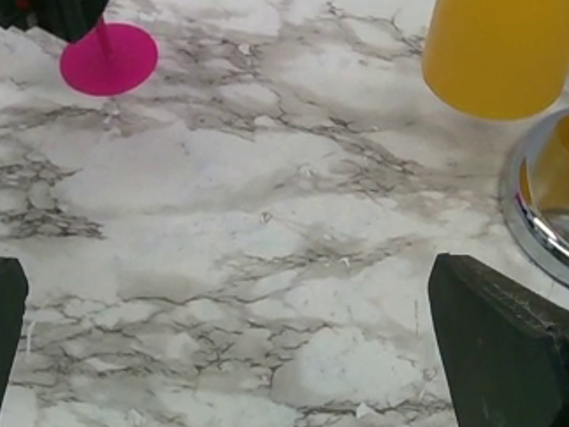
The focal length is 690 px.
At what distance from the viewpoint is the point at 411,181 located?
0.458 metres

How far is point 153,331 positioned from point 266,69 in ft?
0.709

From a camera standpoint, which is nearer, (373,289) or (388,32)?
(373,289)

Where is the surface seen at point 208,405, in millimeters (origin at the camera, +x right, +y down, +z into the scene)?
(-42, 104, 378)

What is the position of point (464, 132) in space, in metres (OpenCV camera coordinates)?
(0.124, -0.056, 0.480)

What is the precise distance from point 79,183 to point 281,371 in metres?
0.184

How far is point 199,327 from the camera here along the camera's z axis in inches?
15.81

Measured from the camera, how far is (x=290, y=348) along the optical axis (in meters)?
0.396

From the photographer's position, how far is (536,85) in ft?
1.213

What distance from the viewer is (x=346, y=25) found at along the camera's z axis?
53.6 centimetres

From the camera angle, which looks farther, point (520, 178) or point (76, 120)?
point (76, 120)

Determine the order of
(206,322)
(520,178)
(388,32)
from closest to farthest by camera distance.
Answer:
1. (206,322)
2. (520,178)
3. (388,32)

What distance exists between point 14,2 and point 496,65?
25.8 centimetres

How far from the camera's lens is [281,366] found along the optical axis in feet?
1.280

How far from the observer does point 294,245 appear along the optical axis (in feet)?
1.417

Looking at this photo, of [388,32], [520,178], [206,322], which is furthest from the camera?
[388,32]

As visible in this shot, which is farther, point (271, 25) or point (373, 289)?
point (271, 25)

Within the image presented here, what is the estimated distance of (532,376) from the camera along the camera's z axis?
101 millimetres

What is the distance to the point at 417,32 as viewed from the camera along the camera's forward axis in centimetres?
53.3

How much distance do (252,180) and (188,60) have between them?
4.73 inches

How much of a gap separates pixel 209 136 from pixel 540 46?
0.732 ft

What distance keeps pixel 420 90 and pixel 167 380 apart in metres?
0.270

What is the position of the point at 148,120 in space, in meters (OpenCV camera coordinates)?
(-0.096, -0.066, 0.484)
